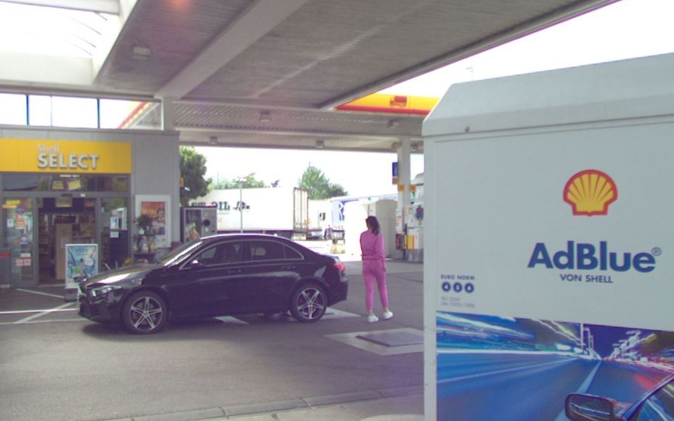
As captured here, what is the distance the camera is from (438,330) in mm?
9746

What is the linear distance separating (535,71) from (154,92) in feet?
47.5

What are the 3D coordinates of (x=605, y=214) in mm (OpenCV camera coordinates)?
(1297, 21, 3287)

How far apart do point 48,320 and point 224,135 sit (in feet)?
49.0

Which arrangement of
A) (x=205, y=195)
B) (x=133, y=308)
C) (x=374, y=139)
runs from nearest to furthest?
(x=133, y=308) → (x=374, y=139) → (x=205, y=195)

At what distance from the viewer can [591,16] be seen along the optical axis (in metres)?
3.29

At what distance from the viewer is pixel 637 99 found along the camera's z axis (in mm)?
3225

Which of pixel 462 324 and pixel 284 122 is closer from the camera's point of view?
pixel 462 324

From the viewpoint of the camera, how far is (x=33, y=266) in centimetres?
1518

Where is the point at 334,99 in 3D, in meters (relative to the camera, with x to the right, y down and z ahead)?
(-0.11, -3.12, 18.73)

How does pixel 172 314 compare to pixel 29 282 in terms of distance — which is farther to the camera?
pixel 29 282

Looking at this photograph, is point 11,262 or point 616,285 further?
point 11,262

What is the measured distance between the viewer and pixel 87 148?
1583 centimetres

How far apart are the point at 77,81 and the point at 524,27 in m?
14.2

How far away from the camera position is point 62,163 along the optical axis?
15.5 m

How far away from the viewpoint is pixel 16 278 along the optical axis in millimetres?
15194

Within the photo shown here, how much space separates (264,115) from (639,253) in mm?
18010

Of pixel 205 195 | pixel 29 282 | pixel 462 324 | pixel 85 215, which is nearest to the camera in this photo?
pixel 462 324

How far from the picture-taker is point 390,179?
86.8 feet

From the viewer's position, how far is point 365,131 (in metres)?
24.9

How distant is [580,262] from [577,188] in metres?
0.36

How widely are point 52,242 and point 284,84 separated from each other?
10.7 m

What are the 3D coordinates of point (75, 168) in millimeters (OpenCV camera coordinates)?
(-6695, -1055, 15670)
